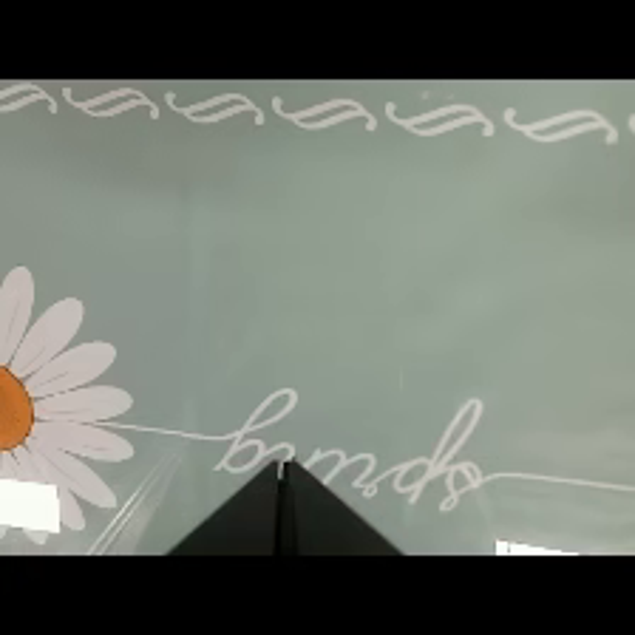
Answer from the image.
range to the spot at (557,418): 22.6 centimetres
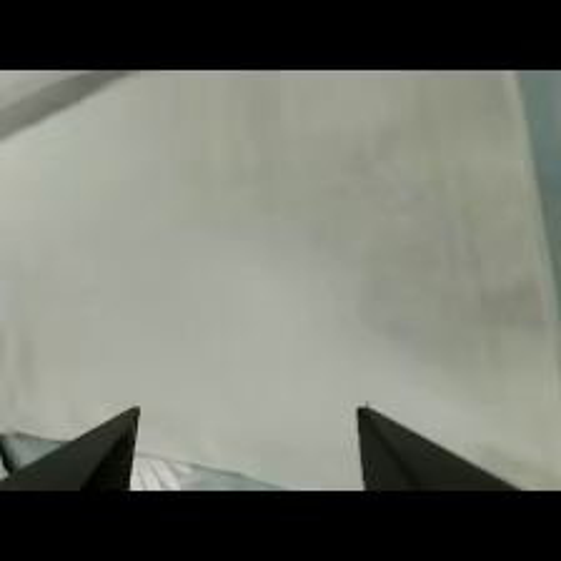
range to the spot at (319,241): 19.2 centimetres
